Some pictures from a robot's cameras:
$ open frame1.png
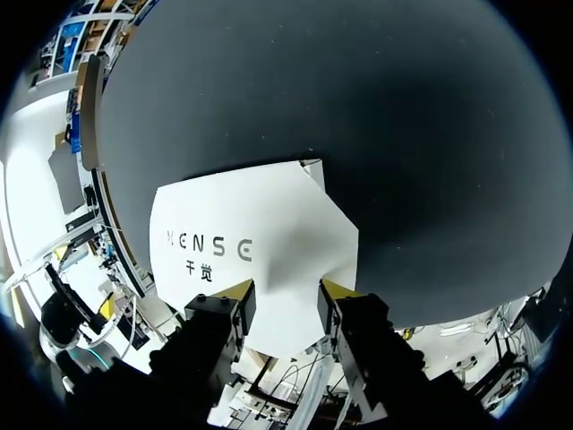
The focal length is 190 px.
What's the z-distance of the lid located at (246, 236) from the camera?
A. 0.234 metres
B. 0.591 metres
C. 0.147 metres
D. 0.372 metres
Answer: C
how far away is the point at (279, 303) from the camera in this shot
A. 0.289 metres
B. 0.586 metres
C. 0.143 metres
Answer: C
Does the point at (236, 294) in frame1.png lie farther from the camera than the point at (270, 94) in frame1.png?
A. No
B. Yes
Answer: A
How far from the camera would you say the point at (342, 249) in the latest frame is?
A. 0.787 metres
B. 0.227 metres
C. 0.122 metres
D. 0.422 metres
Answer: C
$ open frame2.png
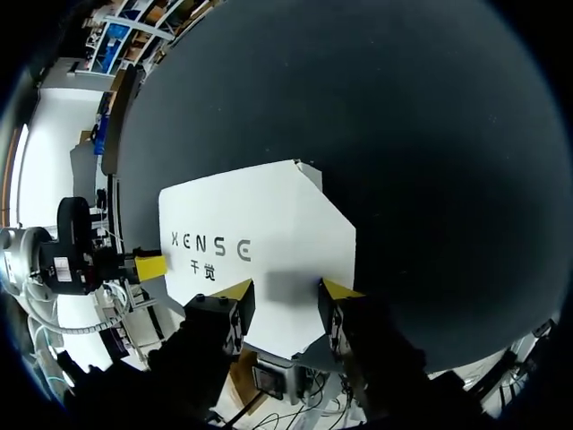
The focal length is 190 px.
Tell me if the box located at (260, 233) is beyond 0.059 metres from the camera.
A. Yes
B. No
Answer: A
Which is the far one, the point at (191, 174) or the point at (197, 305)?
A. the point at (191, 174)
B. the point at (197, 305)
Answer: A
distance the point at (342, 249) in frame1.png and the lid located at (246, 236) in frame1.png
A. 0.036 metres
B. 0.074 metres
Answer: B
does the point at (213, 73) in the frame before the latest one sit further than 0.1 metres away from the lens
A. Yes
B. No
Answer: A
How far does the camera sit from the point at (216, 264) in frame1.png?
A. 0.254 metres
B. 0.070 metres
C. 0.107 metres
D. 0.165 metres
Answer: D
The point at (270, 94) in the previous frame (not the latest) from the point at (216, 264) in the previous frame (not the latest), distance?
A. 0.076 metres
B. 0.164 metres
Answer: B
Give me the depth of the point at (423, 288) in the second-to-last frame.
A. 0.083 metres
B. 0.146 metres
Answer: B
